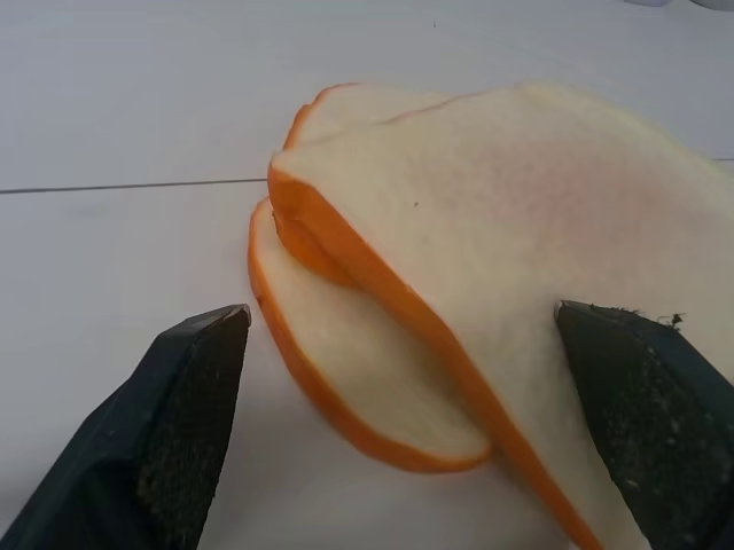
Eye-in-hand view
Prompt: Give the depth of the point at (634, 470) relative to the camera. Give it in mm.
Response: 73

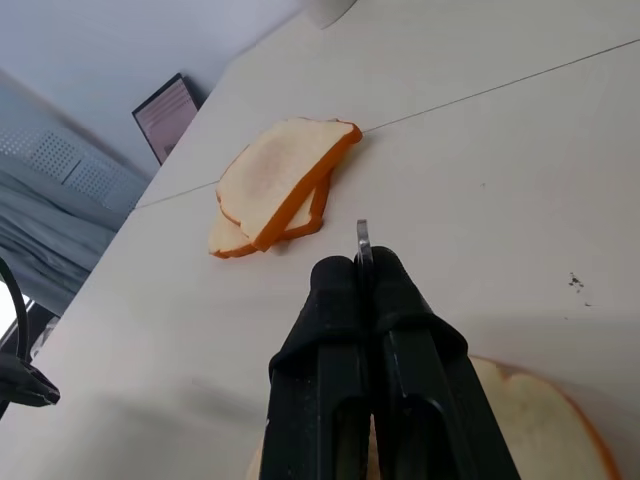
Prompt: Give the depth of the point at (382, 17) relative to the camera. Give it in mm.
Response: 413

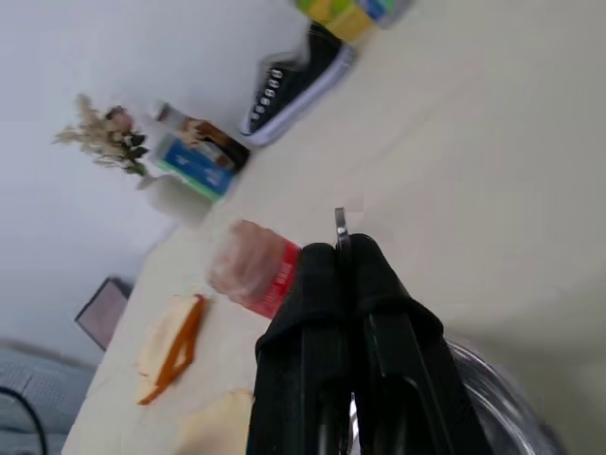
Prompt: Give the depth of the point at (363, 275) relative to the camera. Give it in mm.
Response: 76

